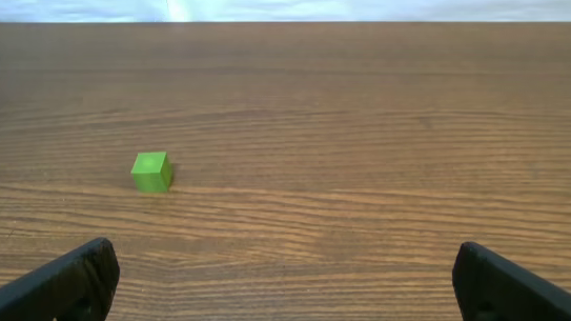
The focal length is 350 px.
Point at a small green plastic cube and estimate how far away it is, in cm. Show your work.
Position in the image: (153, 171)
Endpoints: (131, 172), (171, 172)
Span in pixels = 171 - 131 = 40 px
Real span ≈ 3.5 cm
Distance = focal length × real span / span in pixels = 350 × 3.5 / 40 = 30.6 cm
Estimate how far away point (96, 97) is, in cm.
43.8
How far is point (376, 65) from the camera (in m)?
0.482
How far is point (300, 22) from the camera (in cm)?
59.2
